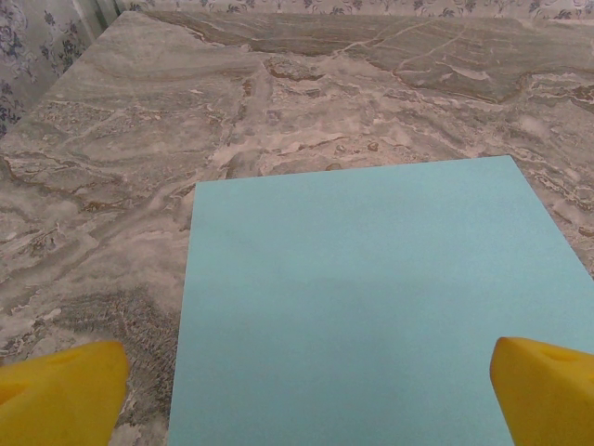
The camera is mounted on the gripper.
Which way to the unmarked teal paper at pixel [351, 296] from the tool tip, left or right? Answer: right
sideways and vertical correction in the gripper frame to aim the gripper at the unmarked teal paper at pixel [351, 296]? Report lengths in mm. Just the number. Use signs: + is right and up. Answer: 21, -34
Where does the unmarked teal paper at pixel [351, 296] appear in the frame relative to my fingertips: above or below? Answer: above
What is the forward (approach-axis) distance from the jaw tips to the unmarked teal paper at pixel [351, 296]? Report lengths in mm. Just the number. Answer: 72
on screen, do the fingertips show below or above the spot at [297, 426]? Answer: above
